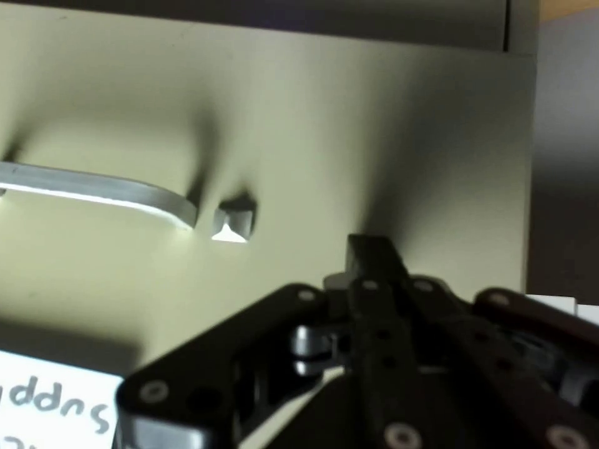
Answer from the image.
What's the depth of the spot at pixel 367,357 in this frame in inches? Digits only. 3.6
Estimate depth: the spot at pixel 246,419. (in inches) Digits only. 3.8
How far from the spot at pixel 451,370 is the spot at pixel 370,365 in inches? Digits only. 0.8
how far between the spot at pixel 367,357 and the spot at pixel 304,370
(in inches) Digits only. 1.5
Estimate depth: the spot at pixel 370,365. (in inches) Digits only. 3.4
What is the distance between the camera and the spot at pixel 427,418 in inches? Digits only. 2.9
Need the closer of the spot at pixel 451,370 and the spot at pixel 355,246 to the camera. spot at pixel 451,370
